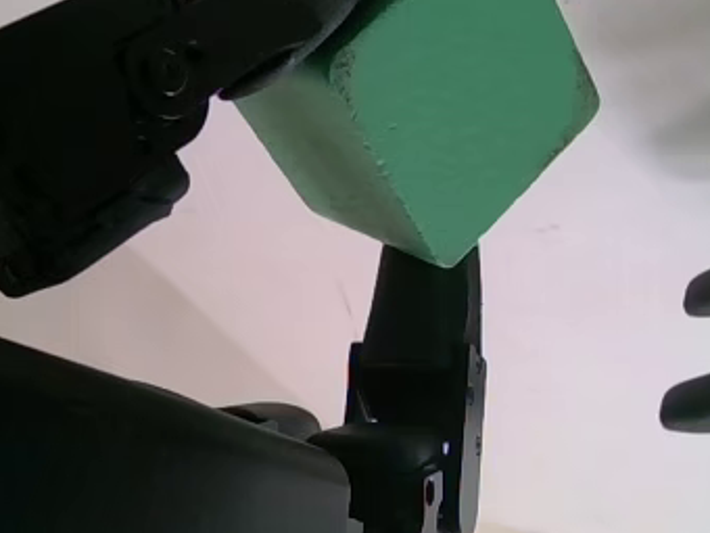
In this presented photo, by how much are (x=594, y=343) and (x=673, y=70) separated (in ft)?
0.684

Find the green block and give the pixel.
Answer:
(420, 107)

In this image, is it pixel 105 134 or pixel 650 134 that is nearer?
pixel 105 134

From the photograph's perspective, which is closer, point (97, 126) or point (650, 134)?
point (97, 126)

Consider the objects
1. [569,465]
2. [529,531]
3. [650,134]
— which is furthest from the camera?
[529,531]

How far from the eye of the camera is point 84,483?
0.064m

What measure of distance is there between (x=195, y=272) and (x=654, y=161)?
0.400 metres

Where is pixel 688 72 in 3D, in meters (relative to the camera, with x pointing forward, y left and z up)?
(0.315, -0.123, 0.072)

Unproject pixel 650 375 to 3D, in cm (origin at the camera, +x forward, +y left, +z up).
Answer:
(48.9, -16.9, -6.2)

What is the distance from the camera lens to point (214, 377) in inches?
28.25

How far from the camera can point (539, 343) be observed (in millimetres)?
513

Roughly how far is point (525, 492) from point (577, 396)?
0.206 meters

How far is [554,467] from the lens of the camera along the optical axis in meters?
0.649

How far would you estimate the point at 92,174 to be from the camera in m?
0.087

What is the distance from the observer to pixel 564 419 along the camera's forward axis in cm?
57.5

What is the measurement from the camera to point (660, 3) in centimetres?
29.6

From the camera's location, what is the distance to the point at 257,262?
598 millimetres

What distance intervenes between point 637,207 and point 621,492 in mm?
323
